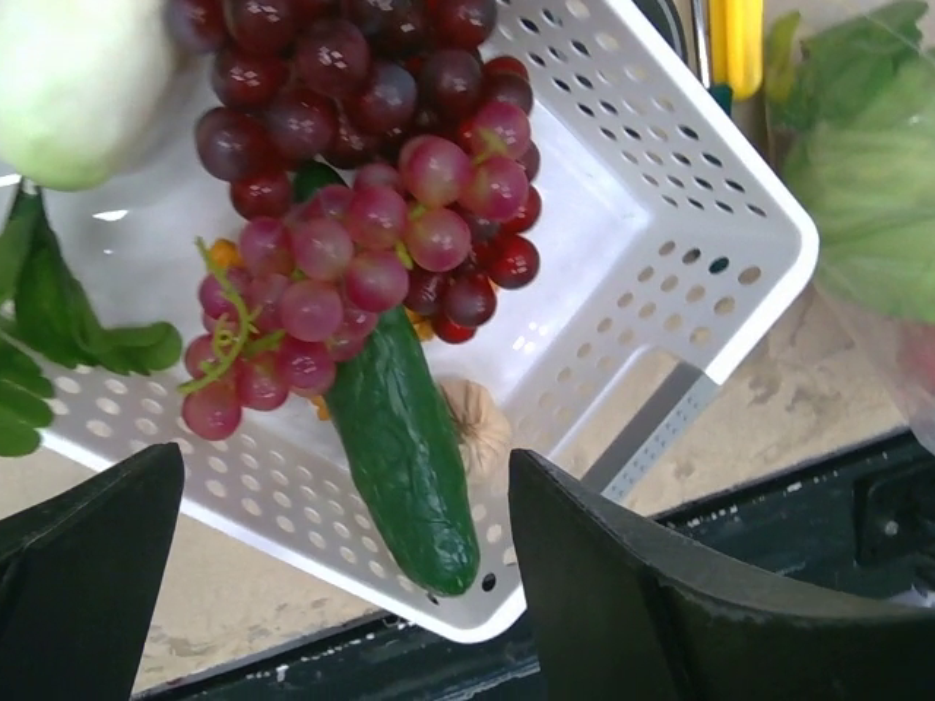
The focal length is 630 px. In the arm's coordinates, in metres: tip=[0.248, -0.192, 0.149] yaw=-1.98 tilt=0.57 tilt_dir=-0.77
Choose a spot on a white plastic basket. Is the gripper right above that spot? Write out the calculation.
White plastic basket: at (682, 161)
Where the gripper would land: (313, 378)
Error right in the picture: about 0.146 m
Error up in the picture: about 0.066 m
Picture right, in the arm's axes = (cos(yaw), sin(yaw)) = (cos(-1.98), sin(-1.98)) = (-0.398, -0.917)
Picture up, in the arm's axes = (-sin(yaw), cos(yaw)) = (0.917, -0.398)
Move = error right * picture right + error up * picture up = 0.146 * (-0.398, -0.917) + 0.066 * (0.917, -0.398) = (0.002, -0.160) m
Goal = tip + move = (0.248, -0.192) + (0.002, -0.160) = (0.250, -0.352) m
Distance to move = sqrt(0.002^2 + (-0.160)^2) = 0.160 m
Lined up (within 0.02 m)? 0.160 >= 0.02, so no
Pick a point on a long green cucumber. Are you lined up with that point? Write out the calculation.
Long green cucumber: at (405, 453)
Where the gripper would land: (313, 378)
Error right in the picture: about 0.034 m
Error up in the picture: about -0.035 m
Picture right, in the arm's axes = (cos(yaw), sin(yaw)) = (cos(-1.98), sin(-1.98)) = (-0.398, -0.917)
Picture up, in the arm's axes = (-sin(yaw), cos(yaw)) = (0.917, -0.398)
Move = error right * picture right + error up * picture up = 0.034 * (-0.398, -0.917) + (-0.035) * (0.917, -0.398) = (-0.046, -0.017) m
Goal = tip + move = (0.248, -0.192) + (-0.046, -0.017) = (0.202, -0.209) m
Distance to move = sqrt((-0.046)^2 + (-0.017)^2) = 0.049 m
Lined up (within 0.02 m)? 0.049 >= 0.02, so no
